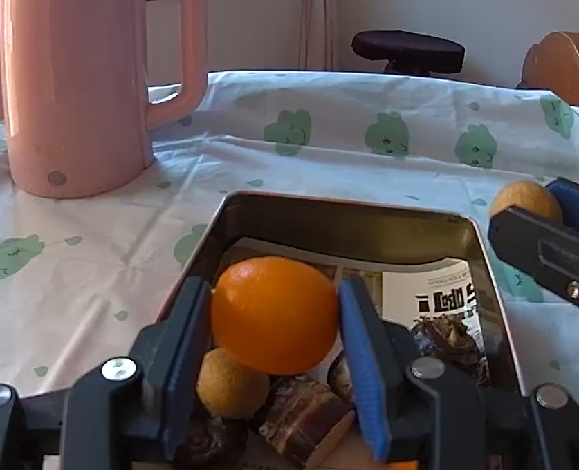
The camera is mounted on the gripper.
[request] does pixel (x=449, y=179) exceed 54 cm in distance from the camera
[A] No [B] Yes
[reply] A
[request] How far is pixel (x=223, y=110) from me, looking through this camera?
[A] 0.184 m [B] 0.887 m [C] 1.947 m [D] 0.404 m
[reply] D
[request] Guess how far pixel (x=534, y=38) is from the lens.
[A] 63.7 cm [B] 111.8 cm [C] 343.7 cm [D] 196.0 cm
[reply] D
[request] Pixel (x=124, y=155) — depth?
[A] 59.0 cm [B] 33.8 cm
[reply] B
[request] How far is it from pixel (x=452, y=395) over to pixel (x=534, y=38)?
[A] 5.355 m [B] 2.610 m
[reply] B
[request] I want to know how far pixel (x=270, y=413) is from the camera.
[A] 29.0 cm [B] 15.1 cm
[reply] B
